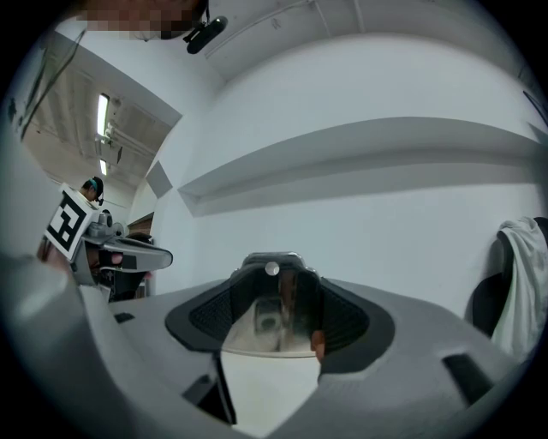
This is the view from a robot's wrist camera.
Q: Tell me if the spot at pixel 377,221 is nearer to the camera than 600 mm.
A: Yep
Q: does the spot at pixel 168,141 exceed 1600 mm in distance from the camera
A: Nope
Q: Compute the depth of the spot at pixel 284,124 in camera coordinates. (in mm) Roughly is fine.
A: The spot at pixel 284,124 sits about 389 mm away.
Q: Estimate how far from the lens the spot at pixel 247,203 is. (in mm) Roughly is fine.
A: Looks like 590 mm.
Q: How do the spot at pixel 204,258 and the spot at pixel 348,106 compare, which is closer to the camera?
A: Closer: the spot at pixel 348,106
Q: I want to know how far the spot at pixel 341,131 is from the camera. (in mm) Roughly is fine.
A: Roughly 311 mm.
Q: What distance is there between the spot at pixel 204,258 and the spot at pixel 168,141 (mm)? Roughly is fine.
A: Looks like 796 mm.
